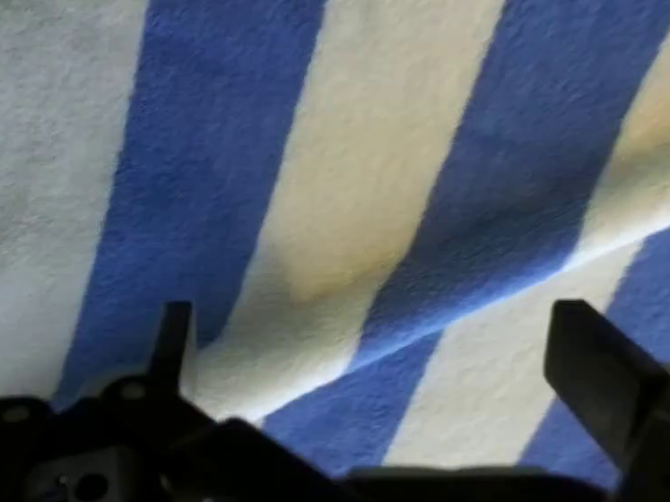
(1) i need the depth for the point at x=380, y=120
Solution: 28.2 centimeters
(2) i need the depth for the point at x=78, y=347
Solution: 30.3 centimeters
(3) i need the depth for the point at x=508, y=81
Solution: 28.4 centimeters
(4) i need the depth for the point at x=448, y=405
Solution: 34.3 centimeters
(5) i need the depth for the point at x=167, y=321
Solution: 14.1 centimeters
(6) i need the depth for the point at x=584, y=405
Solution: 15.2 centimeters
